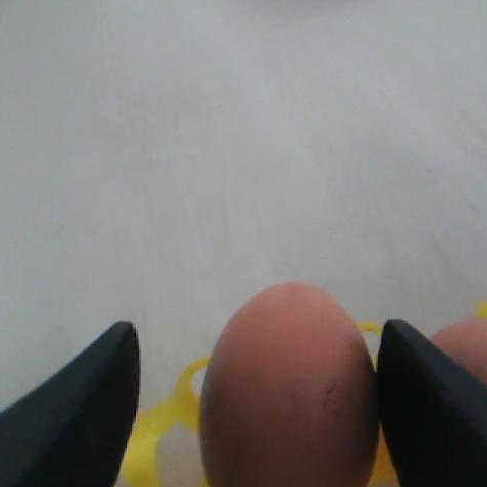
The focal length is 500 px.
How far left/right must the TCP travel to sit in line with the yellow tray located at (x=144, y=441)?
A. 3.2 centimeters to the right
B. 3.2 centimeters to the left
B. 3.2 centimeters to the left
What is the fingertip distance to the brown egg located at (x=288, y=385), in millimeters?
22 millimeters
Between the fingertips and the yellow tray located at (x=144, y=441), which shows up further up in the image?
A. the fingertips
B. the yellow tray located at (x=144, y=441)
A. the fingertips
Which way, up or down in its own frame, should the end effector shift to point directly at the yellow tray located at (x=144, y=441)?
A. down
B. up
A. down
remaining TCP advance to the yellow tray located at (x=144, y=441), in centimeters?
1.0 centimeters
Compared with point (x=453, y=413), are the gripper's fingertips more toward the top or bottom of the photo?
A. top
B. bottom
A. top
